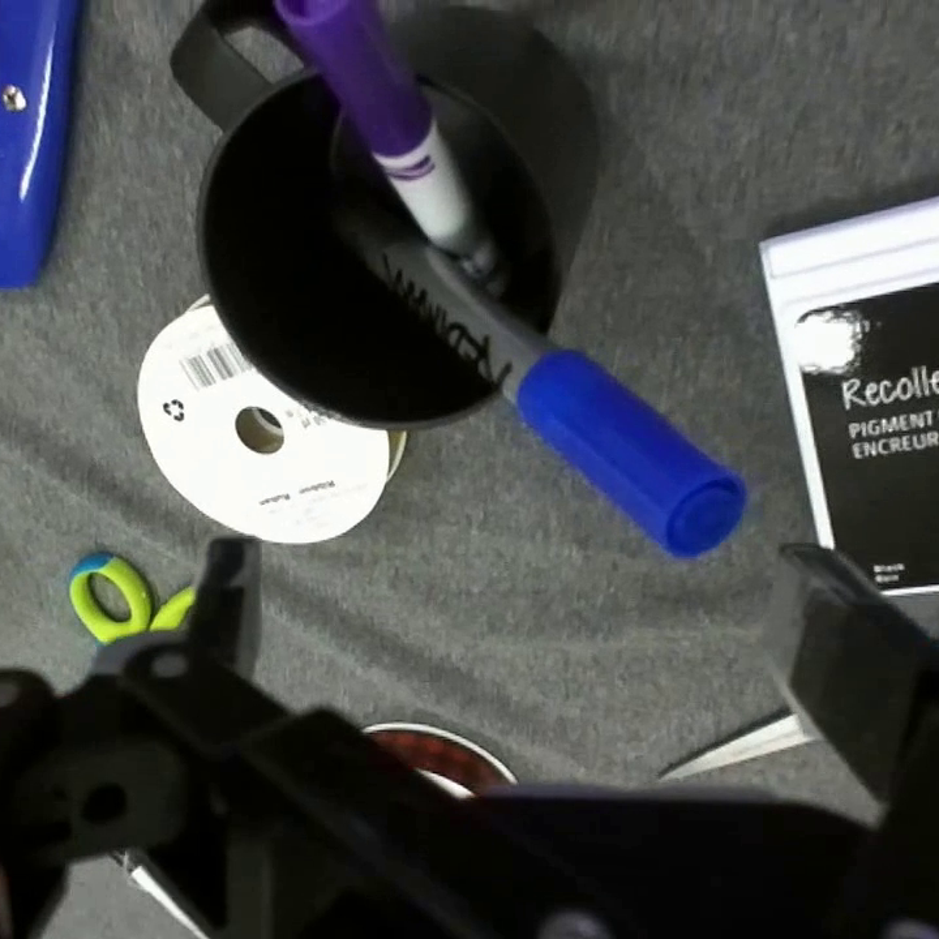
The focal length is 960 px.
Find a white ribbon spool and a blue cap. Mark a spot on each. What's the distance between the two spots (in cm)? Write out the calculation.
White ribbon spool: at (215, 429), depth ≈ 36.5 cm
Blue cap: at (620, 445), depth ≈ 15.8 cm
Gap across the image ≈ 9.6 cm
Depth gap = 36.5 - 15.8 = 20.7 cm
Total distance = √(gap across the image² + depth gap²) = √(9.6² + 20.7²) = 22.8 cm
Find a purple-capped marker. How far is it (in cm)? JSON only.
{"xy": [365, 80], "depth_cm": 16.1}
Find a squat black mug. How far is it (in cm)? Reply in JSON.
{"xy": [282, 249], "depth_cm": 24.5}
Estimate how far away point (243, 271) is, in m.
0.233
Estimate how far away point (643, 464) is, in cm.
15.3
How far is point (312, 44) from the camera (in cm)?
15.2
